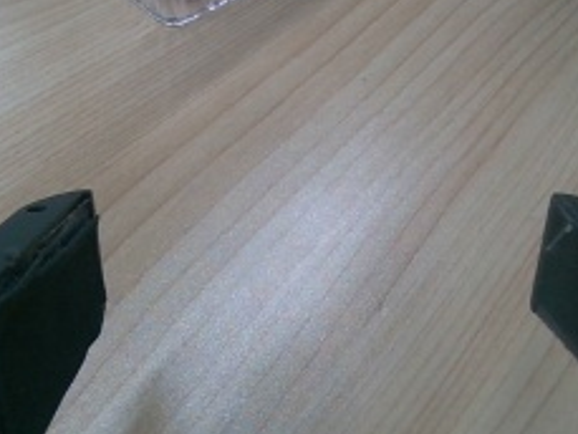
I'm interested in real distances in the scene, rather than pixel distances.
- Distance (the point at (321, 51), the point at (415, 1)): 0.05 m
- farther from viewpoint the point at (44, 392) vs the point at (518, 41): the point at (518, 41)
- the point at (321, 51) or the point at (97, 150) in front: the point at (97, 150)
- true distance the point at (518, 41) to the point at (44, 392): 0.20 m
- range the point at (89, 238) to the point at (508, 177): 0.13 m
